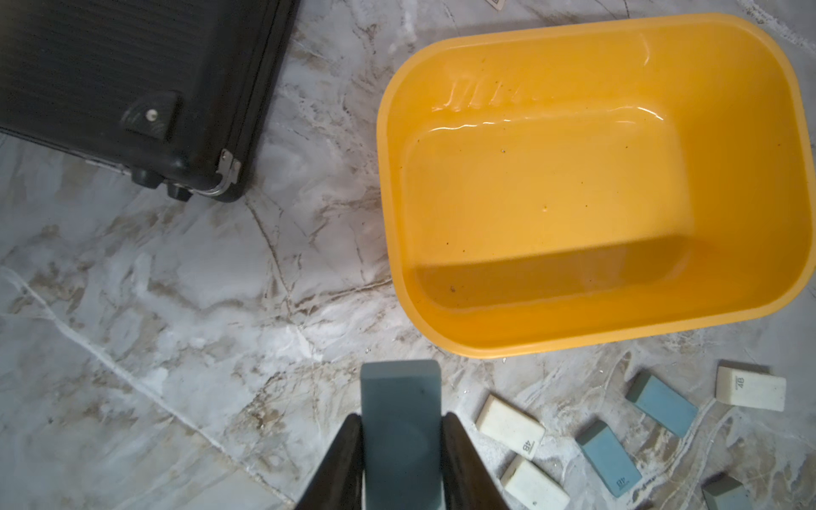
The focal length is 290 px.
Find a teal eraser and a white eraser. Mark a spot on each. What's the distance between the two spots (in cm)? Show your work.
Teal eraser: at (602, 449), depth ≈ 20.7 cm
White eraser: at (502, 423), depth ≈ 20.5 cm
Gap in the image plane ≈ 7.5 cm
Depth gap = 20.7 - 20.5 = 0.2 cm
Total distance = sqrt(gap in the image plane^2 + depth gap^2) = sqrt(7.5^2 + 0.2^2) = 7.5 cm
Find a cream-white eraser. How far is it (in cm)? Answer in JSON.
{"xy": [525, 482], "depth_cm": 20.5}
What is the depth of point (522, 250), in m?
0.215
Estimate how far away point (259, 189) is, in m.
0.214
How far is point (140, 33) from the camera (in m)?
0.154
